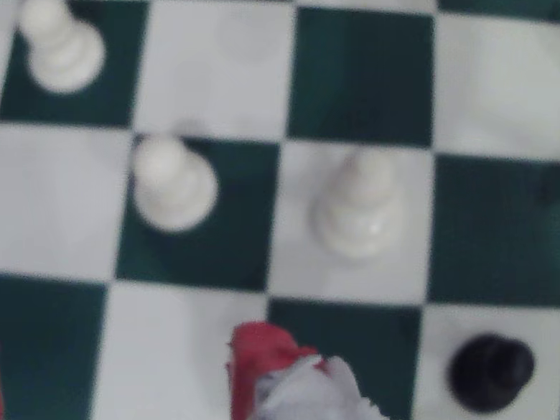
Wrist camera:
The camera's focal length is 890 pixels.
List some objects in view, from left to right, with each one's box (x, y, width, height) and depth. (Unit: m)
1. white chess pawn: [132, 135, 86, 98], 0.196 m
2. white chess pawn: [312, 148, 91, 112], 0.179 m
3. black chess pawn: [449, 334, 87, 80], 0.166 m

